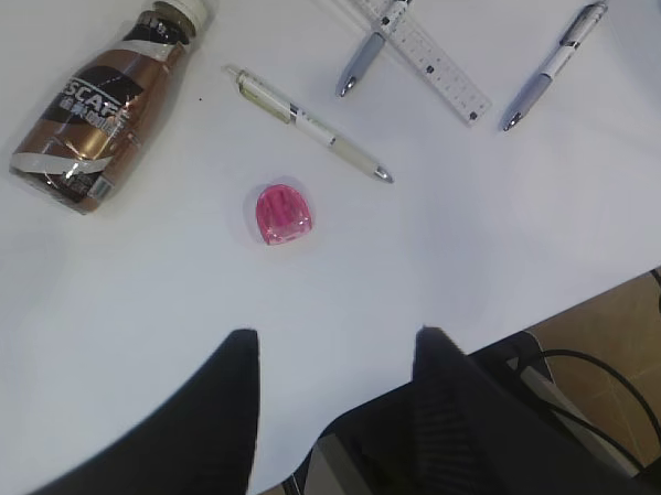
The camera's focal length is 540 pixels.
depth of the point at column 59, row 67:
38.1 cm.
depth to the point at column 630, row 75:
44.7 cm.
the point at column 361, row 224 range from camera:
40.7 cm.
